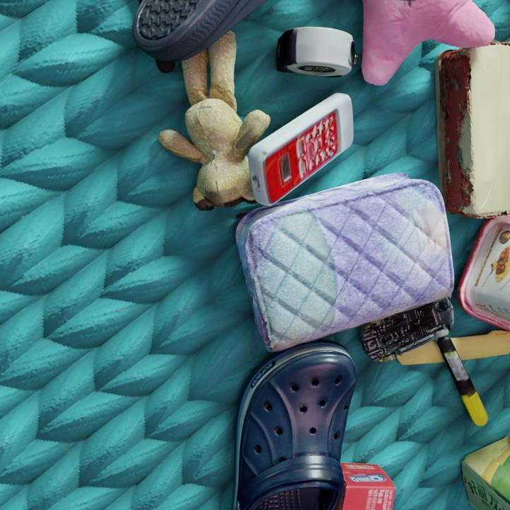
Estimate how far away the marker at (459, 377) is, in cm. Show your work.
Edge pixels: (439, 331), (484, 424)
True size across the view: about 11.2 cm
Apparent size = sqrt((484 - 439)^2 + (424 - 331)^2) = 103 px
Focal length: about 650 px
Distance from the camera = focal length * true size / apparent size = 650 * 11.2 / 103 = 70.7 cm
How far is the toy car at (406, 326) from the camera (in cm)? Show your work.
Edge pixels: (362, 347), (453, 316)
True size across the view: about 9.9 cm
Apparent size = sqrt((453 - 362)^2 + (347 - 316)^2) = 96 px
Distance from the camera = focal length * true size / apparent size = 650 * 9.9 / 96 = 67.0 cm
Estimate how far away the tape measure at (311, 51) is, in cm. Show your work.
Edge pixels: (276, 50), (357, 55)
True size across the view: about 7.2 cm
Apparent size = sqrt((357 - 276)^2 + (55 - 50)^2) = 81 px
Distance from the camera = focal length * true size / apparent size = 650 * 7.2 / 81 = 57.8 cm
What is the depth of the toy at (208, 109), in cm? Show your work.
Edge pixels: (192, 56), (253, 202)
True size across the view: about 13.8 cm
Apparent size = sqrt((253 - 192)^2 + (202 - 56)^2) = 158 px
Distance from the camera = focal length * true size / apparent size = 650 * 13.8 / 158 = 56.8 cm
